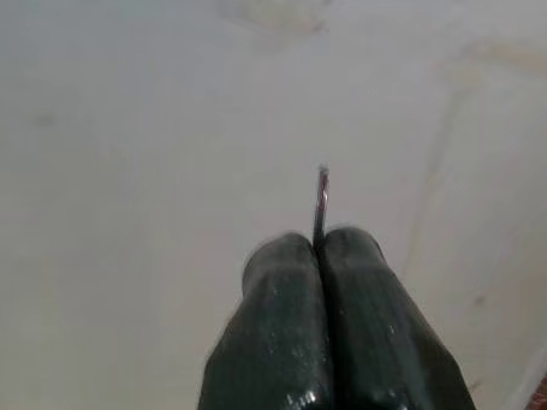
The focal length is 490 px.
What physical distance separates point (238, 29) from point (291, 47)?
63 millimetres

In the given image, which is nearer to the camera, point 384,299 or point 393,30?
point 384,299

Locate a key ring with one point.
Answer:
[320,200]

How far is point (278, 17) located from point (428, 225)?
0.337 m

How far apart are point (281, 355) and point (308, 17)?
0.542 metres

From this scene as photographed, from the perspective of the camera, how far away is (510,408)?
2.756ft

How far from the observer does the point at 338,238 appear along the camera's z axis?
0.091 metres

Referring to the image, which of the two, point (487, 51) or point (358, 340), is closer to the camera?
point (358, 340)

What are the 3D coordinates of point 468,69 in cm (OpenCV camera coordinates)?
(23.0, -16.0, 58.2)

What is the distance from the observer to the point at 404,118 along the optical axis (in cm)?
60.5

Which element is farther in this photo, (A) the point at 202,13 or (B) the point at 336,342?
(A) the point at 202,13

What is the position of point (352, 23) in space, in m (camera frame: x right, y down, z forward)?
(0.089, -0.203, 0.556)

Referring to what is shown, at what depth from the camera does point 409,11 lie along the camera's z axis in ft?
1.811

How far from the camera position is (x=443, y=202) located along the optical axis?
656mm

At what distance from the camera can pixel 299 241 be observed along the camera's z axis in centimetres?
9.3

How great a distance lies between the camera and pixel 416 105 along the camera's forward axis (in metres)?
0.600

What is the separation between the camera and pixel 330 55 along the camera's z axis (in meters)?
0.570
